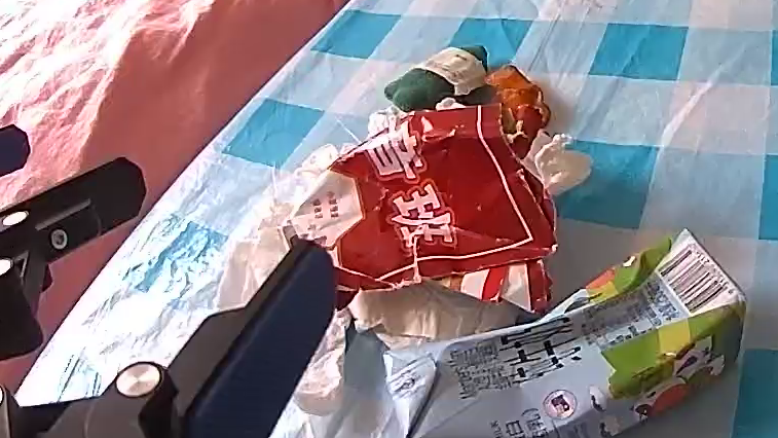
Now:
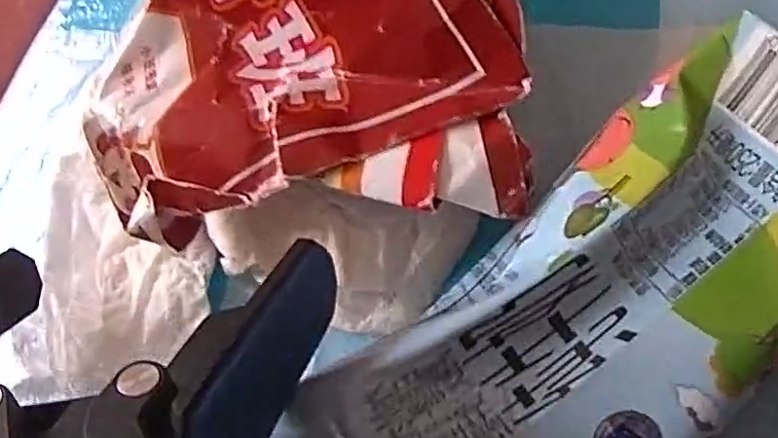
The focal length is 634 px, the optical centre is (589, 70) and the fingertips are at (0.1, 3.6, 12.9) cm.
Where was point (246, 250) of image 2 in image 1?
[376, 316]
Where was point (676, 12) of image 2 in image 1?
[650, 222]
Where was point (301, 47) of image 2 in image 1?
[431, 210]
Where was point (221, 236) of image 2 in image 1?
[357, 306]
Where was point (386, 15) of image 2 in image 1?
[484, 202]
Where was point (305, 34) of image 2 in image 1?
[434, 203]
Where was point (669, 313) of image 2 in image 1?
[599, 354]
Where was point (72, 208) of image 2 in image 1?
[245, 276]
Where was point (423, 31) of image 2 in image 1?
[503, 213]
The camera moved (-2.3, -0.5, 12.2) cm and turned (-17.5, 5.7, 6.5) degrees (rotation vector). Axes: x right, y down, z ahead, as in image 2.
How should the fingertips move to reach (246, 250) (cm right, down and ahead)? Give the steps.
Match in image 1: (376, 316)
Lens distortion: too large to triangulate
Depth ≈ 13.7 cm
Right of the camera ≈ -8.6 cm
Down from the camera ≈ 4.5 cm
Offset = (right, down, depth) - fingertips = (-8.6, 4.5, 13.7) - (0.1, 3.6, 12.9) = (-8.7, 0.9, 0.8) cm
Between the fingers? no
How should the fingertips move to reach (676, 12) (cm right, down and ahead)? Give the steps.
Match in image 1: (650, 222)
Lens distortion: small
With the camera's turn undone = (650, 222) rotated by (17.5, -5.7, -6.5) degrees = (591, 21)
Disparity in x = 591 - 676 = -85 px
Pixels from centre = 591 - 589 = 2 px
Depth = (focal length × move right - pixels from centre × move ahead) / disparity = (634 × (-2.3) - 2 × 12.2) / (-85) = (-1458.2 - 24.4) / (-85) = -1482.6 / (-85) = 17.4 cm
Right of the camera = (x - centre x) × depth / focal length = (676 - 589) × 17.4 / 634 = 2.4 cm
Down from the camera = (y - centre y) × depth / focal length = (12 - 70) × 17.4 / 634 = -1.6 cm
Offset = (right, down, depth) - fingertips = (2.4, -1.6, 17.4) - (0.1, 3.6, 12.9) = (2.3, -5.2, 4.5) cm
Between the fingers? no
